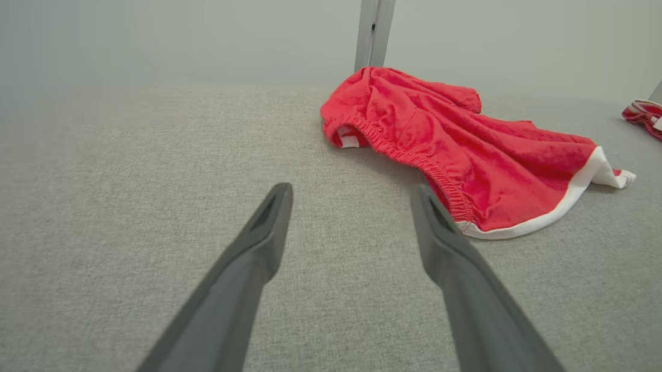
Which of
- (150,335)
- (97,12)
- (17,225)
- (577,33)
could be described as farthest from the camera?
(577,33)

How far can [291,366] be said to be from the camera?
16.0 centimetres

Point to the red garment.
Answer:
(470, 145)

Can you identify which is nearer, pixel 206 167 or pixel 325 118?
pixel 206 167

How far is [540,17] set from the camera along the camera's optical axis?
709 millimetres

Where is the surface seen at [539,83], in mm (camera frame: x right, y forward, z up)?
(617, 827, 304)

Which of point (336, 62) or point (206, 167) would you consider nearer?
point (206, 167)

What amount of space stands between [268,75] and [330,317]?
2.238 feet

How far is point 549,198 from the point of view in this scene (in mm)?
245

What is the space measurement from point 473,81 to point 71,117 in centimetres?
86.6

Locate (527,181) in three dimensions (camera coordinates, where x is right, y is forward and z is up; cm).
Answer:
(17.7, 25.6, 0.4)

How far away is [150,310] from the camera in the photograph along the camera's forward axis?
173 millimetres

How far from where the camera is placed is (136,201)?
9.08 inches

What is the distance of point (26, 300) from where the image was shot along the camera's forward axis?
0.563ft

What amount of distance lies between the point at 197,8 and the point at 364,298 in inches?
27.92

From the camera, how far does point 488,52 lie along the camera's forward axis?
0.75m

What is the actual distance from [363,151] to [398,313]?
0.16 metres

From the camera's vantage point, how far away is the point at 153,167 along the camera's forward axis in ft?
0.86
